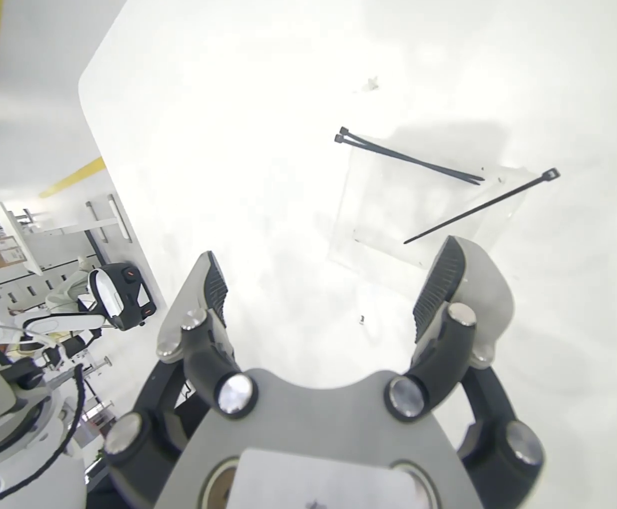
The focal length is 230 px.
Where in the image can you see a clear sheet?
[379, 220]

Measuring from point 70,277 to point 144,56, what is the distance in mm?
3604

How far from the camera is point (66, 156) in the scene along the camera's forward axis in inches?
98.19

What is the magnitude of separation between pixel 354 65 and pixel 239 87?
120mm

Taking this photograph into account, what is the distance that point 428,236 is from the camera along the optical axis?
162mm

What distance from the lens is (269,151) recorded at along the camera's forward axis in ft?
0.709

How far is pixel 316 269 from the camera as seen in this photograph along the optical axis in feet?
0.785

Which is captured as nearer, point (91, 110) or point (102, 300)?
point (91, 110)

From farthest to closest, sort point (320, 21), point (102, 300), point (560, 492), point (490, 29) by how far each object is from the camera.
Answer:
point (102, 300), point (560, 492), point (320, 21), point (490, 29)

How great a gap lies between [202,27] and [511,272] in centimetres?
33.8

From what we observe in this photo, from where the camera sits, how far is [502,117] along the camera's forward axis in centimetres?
11.4

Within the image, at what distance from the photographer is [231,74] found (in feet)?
0.680

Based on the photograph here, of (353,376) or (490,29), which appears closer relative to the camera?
(490,29)

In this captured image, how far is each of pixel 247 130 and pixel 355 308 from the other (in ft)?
0.695

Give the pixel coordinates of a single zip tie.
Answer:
[485, 205]

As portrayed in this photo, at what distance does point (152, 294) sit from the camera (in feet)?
8.674

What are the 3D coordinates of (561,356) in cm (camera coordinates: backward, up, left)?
(-14.3, -6.8, -17.0)

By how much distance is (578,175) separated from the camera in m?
0.107

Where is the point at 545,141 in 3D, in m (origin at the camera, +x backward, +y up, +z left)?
(-0.109, 0.062, -0.130)
